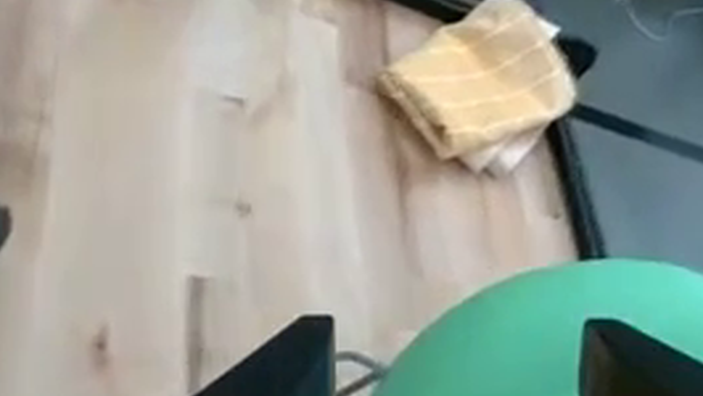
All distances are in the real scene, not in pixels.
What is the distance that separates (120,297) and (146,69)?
0.184 meters

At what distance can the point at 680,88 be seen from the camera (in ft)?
9.184

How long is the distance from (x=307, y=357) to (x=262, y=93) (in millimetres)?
586

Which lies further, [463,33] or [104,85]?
[463,33]

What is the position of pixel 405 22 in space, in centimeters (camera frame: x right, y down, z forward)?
(5.2, -16.7, 80.9)

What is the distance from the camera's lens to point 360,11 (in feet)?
2.561

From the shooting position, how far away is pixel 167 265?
1.781 feet

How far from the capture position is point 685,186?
249.6cm

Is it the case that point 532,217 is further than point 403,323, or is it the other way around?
point 532,217

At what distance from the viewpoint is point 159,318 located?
52.1 cm

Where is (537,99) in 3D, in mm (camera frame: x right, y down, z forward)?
(173, -91, 782)

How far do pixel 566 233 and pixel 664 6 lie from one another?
2612 millimetres

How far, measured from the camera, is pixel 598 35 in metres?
2.714

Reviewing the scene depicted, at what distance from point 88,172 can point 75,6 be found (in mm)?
142

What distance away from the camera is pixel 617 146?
2426mm

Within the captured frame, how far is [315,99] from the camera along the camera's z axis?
27.20 inches

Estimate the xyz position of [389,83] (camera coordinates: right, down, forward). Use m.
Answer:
(0.033, -0.097, 0.723)

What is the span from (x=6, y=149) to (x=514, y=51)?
1.515 ft

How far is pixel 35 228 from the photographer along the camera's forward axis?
0.512 m

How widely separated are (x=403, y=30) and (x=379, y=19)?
0.087 ft
